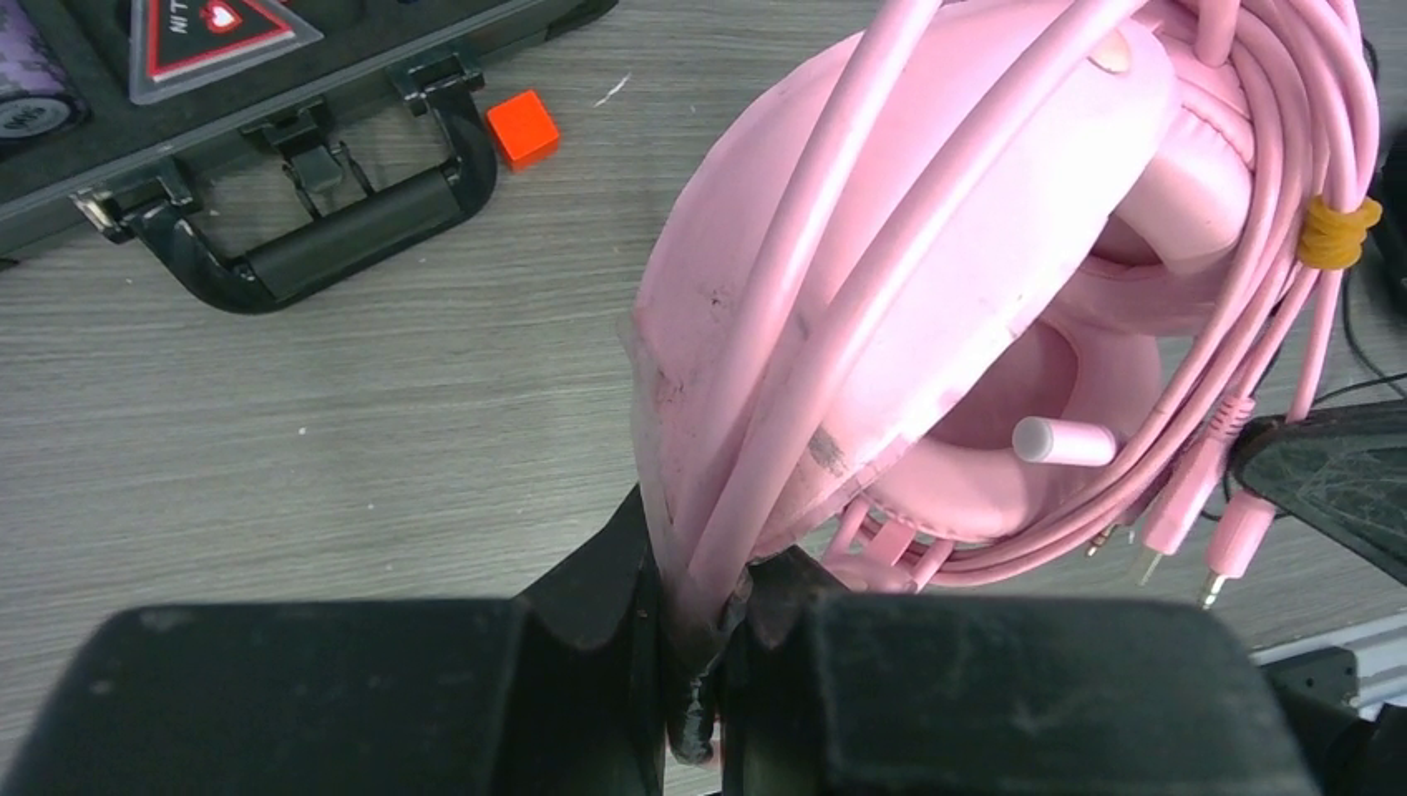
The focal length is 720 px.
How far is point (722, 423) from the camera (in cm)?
8.9
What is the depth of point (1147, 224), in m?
0.144
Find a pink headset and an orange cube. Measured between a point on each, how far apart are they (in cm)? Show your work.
Pink headset: pixel (1042, 183), depth ~ 8.9 cm
Orange cube: pixel (520, 120), depth ~ 32.5 cm
Difference across the image ~ 16.1 cm
Depth difference = 32.5 - 8.9 = 23.6 cm
Distance = sqrt(difference across the image**2 + depth difference**2) = sqrt(16.1**2 + 23.6**2) = 28.6 cm
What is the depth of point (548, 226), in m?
0.353
